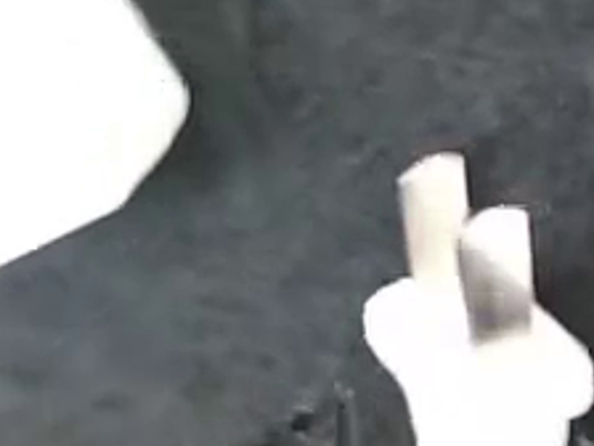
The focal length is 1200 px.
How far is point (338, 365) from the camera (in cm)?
12.8
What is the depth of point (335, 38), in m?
0.111
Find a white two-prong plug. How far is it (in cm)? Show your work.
Position in the image: (494, 378)
Edges: (412, 424), (588, 357)
Span in the image = √((588 - 412)² + (424 - 357)²) = 188 px
Real span ≈ 1.9 cm
Distance from the camera = focal length × real span / span in the image = 1200 × 1.9 / 188 = 12.1 cm
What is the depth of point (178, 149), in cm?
11.7
